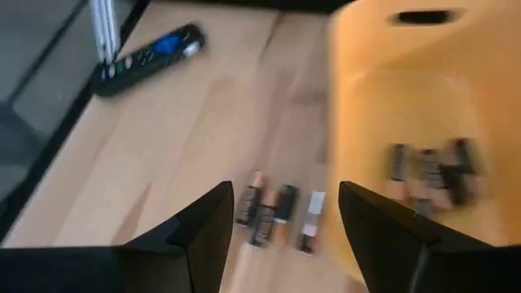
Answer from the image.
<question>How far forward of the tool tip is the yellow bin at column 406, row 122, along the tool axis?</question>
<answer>132 millimeters</answer>
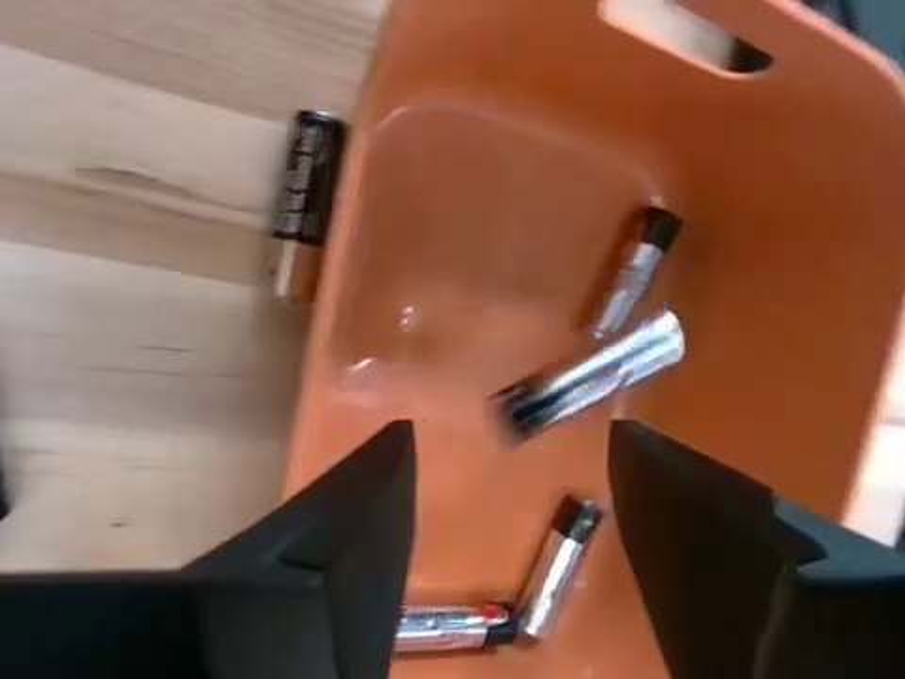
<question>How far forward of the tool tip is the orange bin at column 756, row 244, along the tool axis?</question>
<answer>100 millimeters</answer>
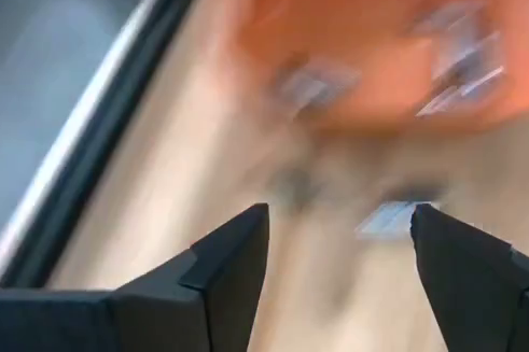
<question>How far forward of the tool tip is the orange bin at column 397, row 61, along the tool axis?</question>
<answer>181 millimeters</answer>
